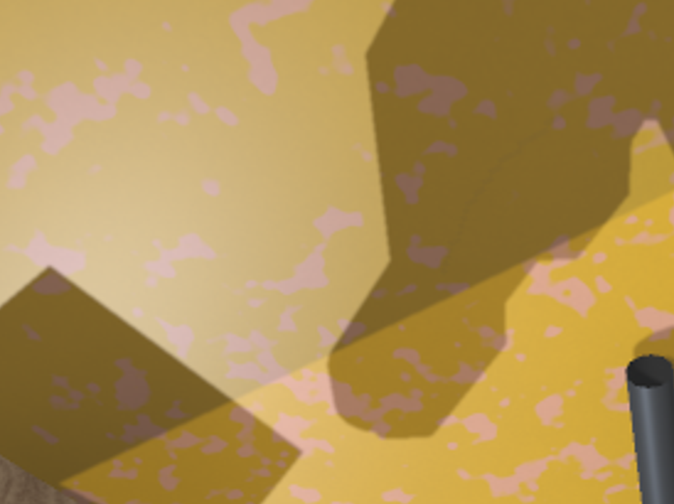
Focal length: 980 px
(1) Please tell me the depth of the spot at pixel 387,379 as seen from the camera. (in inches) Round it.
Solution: 5 inches
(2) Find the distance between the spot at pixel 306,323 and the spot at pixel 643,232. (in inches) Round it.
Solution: 2 inches
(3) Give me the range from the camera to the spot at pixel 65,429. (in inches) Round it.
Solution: 6 inches
